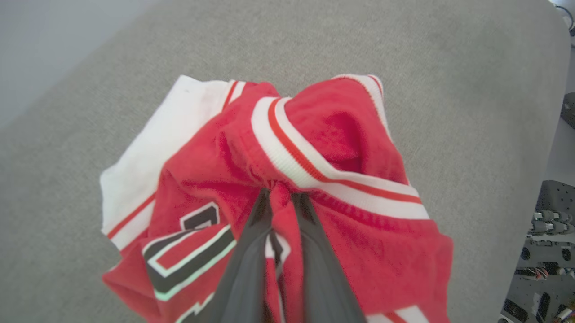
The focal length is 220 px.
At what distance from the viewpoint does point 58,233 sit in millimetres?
158

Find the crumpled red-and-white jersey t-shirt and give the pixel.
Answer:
[346,134]

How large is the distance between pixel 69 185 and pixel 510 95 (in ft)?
1.456

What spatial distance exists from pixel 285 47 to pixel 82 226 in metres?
0.233

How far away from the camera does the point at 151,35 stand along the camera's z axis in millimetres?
232

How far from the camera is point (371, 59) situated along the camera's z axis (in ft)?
0.731

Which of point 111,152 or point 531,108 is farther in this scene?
point 531,108

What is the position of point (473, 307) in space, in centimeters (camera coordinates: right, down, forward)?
(15.3, 12.7, 16.9)

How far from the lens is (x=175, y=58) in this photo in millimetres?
216

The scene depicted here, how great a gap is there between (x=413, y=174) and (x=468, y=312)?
0.119 meters

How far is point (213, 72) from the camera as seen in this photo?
208 mm

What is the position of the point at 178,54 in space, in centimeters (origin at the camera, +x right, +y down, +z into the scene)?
(-10.9, -10.0, 21.8)

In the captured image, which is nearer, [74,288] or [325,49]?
[74,288]

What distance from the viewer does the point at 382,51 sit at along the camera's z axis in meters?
0.228

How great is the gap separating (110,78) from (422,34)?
13.17 inches

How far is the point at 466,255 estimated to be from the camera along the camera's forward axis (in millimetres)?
181

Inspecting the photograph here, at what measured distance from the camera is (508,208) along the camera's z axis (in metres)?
0.199

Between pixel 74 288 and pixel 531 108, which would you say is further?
pixel 531 108
